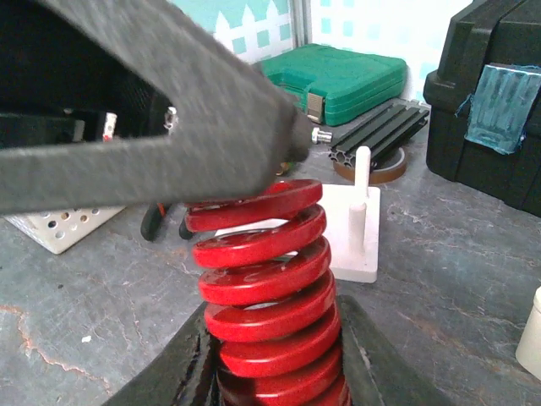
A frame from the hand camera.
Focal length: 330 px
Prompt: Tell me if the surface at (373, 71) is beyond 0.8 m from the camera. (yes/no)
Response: no

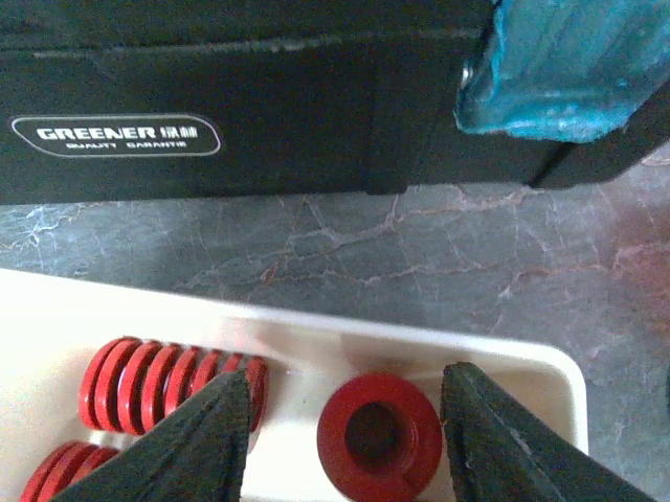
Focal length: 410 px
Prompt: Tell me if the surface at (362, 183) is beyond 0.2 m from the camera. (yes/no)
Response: no

